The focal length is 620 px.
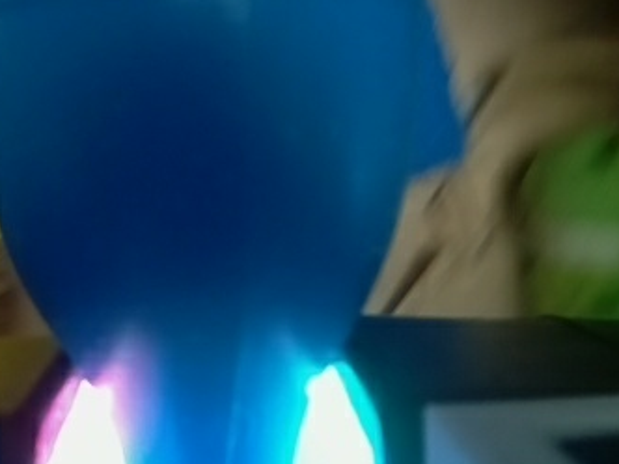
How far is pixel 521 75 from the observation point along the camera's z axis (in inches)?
6.66

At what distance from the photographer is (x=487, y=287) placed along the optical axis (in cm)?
18.5

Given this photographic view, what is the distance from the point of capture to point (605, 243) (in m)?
0.155

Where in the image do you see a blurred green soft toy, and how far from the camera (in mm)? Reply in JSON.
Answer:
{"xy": [603, 213], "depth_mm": 155}

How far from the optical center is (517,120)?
0.172m

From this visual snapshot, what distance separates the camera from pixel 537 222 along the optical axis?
171mm

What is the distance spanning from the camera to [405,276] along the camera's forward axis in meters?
0.181

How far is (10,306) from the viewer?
0.142m

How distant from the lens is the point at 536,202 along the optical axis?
0.172 meters
